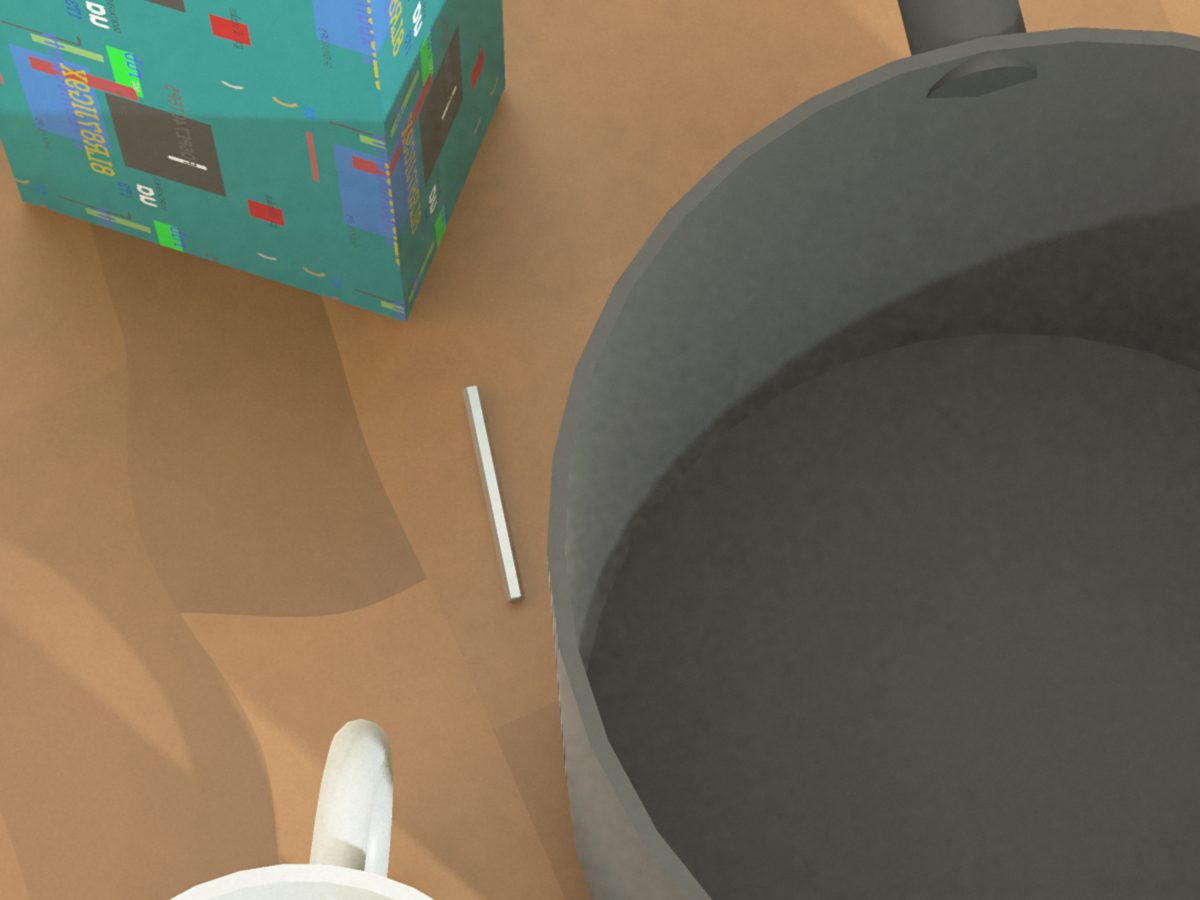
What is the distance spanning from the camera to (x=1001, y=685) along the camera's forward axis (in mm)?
576

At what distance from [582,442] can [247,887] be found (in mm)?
96

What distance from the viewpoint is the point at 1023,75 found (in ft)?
1.69

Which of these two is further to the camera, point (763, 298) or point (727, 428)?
point (727, 428)

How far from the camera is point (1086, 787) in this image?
567 mm

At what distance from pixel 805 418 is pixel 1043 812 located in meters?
0.10

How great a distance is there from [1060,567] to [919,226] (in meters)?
0.08

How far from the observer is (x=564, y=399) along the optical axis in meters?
0.61

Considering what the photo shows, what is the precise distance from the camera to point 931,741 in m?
0.57

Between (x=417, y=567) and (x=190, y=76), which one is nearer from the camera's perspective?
(x=190, y=76)

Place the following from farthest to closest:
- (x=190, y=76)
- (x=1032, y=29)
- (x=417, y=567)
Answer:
(x=1032, y=29) > (x=417, y=567) > (x=190, y=76)

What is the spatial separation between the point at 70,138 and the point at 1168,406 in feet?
0.79

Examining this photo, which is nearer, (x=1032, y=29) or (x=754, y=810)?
(x=754, y=810)

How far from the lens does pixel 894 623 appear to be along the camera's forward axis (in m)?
0.58

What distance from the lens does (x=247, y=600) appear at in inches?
23.06

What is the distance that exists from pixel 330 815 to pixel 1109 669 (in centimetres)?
17.4

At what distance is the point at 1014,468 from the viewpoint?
596mm

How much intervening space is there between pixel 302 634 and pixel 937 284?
0.496 feet

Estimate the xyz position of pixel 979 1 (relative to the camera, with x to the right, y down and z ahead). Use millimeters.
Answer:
(69, -82, 512)

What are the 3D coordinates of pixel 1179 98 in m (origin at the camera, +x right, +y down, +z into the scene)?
(0.108, -0.066, 0.523)

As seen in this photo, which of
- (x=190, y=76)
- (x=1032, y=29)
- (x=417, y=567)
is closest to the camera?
(x=190, y=76)

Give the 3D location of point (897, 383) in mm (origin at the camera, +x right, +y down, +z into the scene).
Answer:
(64, -14, 604)

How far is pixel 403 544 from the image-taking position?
0.59m
